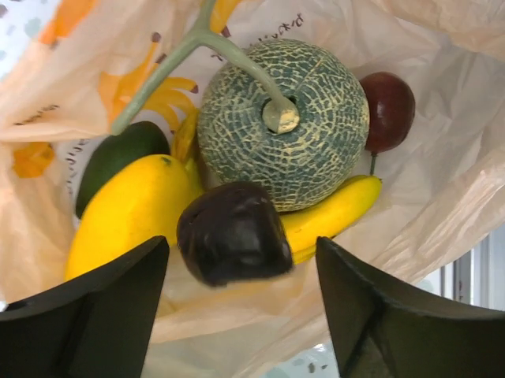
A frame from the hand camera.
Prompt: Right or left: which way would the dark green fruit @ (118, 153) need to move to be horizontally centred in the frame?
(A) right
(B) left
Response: A

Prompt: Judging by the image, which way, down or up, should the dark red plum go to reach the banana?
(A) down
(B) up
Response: A

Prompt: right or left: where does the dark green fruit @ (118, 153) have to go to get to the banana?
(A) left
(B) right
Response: B

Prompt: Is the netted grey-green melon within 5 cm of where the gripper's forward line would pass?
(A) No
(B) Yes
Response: B

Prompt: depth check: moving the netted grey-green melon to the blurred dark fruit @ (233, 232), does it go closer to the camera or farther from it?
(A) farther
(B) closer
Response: B

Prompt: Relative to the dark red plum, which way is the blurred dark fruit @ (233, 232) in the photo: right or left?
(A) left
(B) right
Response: A

